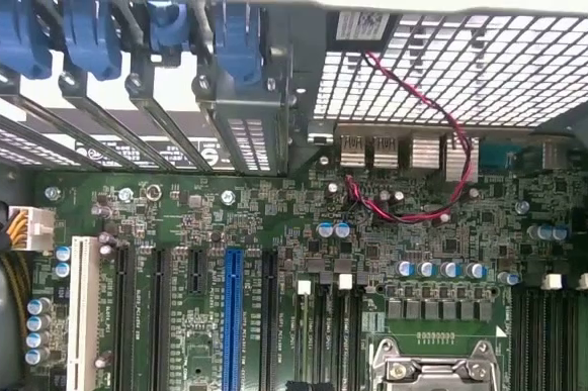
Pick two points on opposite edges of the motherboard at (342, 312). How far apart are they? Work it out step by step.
True size ≈ 31.2 cm
Edges: (45, 312), (587, 312)
Apparent size = 587 - 45 = 542 px
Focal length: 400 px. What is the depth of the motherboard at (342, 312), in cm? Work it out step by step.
Distance from the camera = focal length * true size / apparent size = 400 * 31.2 / 542 = 23.0 cm
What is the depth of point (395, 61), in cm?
13.2
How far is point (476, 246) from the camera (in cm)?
23.1
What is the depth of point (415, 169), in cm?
20.8
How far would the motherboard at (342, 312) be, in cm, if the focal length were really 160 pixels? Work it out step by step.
Distance from the camera = focal length * true size / apparent size = 160 * 31.2 / 542 = 9.2 cm
